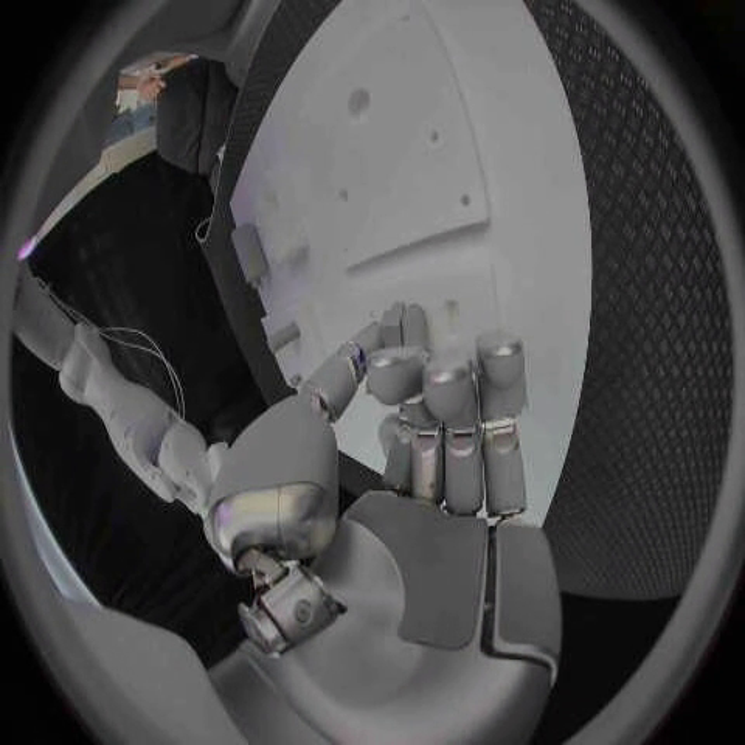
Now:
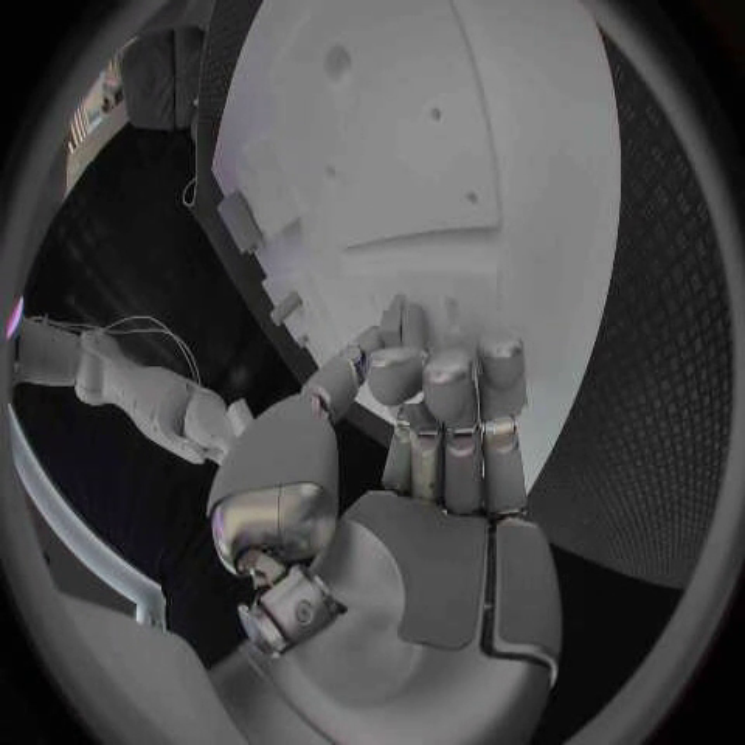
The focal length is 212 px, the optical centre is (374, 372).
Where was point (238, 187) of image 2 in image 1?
[252, 219]
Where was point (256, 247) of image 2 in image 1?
[261, 280]
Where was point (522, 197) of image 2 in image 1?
[505, 196]
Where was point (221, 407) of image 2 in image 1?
[201, 444]
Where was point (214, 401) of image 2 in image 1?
[195, 436]
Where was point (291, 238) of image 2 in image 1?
[296, 267]
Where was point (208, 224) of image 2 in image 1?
[216, 261]
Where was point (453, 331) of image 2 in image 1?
[453, 335]
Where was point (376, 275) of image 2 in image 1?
[376, 290]
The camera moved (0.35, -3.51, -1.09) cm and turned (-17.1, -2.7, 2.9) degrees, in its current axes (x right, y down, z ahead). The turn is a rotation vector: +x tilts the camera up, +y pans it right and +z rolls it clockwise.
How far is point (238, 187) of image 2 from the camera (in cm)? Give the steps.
In image 1: (252, 219)
Lens distortion: too large to triangulate
Depth ~ 18.5 cm
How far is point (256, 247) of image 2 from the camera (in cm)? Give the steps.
In image 1: (261, 280)
Lens distortion: too large to triangulate
Depth ~ 25.4 cm
